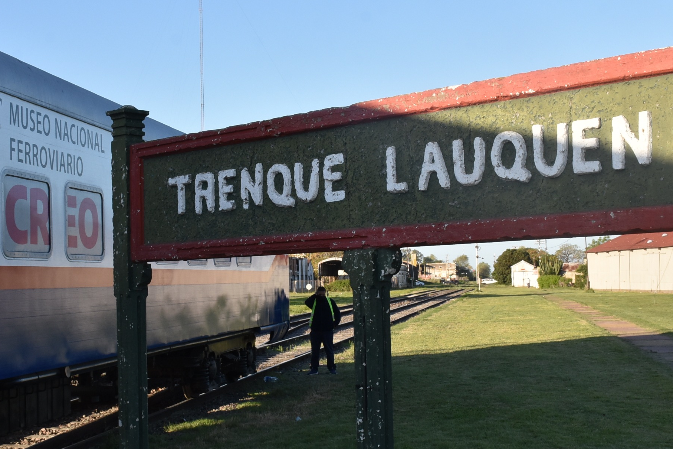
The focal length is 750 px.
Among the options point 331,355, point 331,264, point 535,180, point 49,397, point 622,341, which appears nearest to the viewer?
point 535,180

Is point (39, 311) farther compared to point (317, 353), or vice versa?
point (317, 353)

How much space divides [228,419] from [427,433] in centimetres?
248

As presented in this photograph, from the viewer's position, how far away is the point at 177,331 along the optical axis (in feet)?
32.0

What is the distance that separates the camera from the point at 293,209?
13.7 ft

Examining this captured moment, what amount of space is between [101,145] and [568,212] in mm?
6516

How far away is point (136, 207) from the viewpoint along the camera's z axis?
15.7 ft

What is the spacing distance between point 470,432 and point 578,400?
7.80 feet

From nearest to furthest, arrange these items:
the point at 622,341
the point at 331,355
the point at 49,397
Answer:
the point at 49,397 < the point at 331,355 < the point at 622,341

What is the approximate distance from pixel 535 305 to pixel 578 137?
3249cm

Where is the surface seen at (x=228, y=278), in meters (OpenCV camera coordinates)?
(-1.67, 0.84, 11.53)

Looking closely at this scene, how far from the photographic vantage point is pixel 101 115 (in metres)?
8.71

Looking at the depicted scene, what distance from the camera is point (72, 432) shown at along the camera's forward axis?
8.36m

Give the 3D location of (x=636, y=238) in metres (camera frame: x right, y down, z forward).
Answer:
(23.53, 1.10, 59.12)

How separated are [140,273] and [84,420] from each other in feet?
18.2

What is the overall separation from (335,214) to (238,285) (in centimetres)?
814

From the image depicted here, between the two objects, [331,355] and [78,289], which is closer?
[78,289]

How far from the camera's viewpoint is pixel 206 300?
10746 millimetres

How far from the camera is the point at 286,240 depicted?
13.7 ft

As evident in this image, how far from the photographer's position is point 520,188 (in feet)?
11.6

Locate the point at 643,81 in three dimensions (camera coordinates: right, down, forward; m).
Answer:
(1.35, -0.63, 3.29)

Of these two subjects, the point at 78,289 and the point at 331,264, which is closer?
the point at 78,289

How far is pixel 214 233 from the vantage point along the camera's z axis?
177 inches
